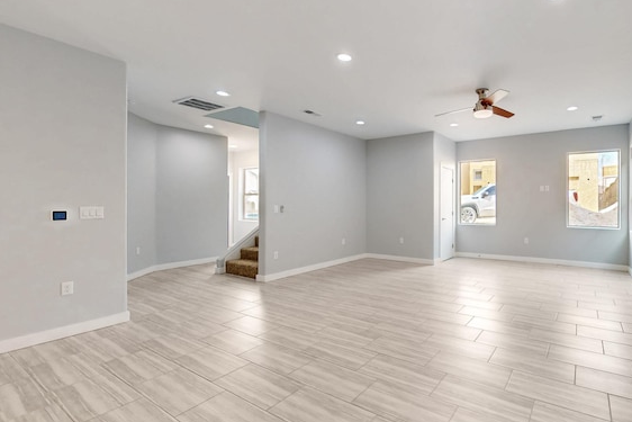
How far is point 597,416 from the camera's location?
197 centimetres

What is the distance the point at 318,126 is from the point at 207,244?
3.49m

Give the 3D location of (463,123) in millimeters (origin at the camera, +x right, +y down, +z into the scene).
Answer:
(2767, -1637, 6121)

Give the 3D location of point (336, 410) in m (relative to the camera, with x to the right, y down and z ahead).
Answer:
(0.13, 1.23, 2.13)

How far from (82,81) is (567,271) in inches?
309

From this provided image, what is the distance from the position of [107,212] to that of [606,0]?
185 inches

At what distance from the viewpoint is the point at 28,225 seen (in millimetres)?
3140

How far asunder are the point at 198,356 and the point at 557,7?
3.96 m

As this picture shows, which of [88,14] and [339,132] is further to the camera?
[339,132]

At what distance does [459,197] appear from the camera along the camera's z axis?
8.14m

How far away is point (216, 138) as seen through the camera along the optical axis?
7575 millimetres

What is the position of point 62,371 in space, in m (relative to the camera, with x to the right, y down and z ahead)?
(-1.91, 1.21, 2.70)

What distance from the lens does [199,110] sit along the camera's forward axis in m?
5.55

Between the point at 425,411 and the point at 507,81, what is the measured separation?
3.74 m

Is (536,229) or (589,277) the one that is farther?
(536,229)

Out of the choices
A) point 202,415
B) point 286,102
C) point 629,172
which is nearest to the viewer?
point 202,415

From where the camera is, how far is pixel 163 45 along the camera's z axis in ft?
10.7

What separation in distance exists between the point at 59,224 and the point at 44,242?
0.63 feet

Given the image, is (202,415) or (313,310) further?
(313,310)

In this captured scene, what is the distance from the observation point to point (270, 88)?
4.43 metres

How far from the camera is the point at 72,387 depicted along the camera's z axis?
2.48 metres

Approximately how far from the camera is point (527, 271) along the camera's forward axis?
616 centimetres

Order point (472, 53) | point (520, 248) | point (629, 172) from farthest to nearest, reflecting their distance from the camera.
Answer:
point (520, 248)
point (629, 172)
point (472, 53)
